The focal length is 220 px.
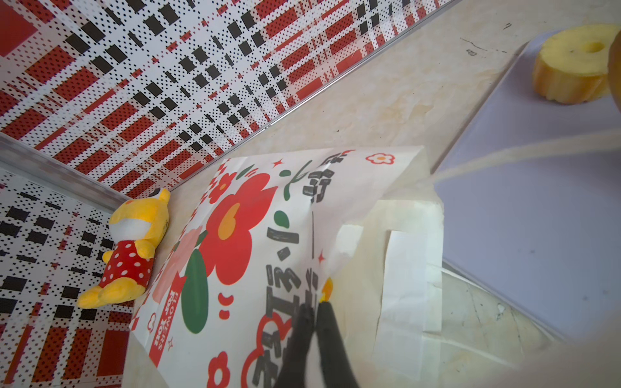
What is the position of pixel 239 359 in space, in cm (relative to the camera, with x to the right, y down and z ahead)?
(-4.2, 8.7, 12.1)

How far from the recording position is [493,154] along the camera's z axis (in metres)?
0.28

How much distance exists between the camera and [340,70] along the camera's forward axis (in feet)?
1.79

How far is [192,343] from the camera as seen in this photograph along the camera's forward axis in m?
0.14

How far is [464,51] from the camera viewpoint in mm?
391

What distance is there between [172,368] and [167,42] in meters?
0.46

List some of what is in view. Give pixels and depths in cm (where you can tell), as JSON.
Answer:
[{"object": "white paper bag", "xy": [256, 235], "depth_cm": 14.1}, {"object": "yellow fluted ring cake", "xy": [571, 67]}]

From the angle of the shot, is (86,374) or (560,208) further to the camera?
(86,374)

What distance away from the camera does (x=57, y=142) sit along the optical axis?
41.1 centimetres

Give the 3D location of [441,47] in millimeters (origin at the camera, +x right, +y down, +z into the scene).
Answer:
(242, -260, 418)

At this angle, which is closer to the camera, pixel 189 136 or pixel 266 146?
pixel 266 146

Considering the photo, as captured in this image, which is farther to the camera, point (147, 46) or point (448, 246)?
point (147, 46)

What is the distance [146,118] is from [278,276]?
500 mm

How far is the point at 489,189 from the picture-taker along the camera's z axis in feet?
0.85

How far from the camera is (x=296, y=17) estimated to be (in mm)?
438

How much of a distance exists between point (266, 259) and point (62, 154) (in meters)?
0.57

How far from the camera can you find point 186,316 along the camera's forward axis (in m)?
0.15

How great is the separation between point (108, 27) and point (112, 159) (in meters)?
0.24
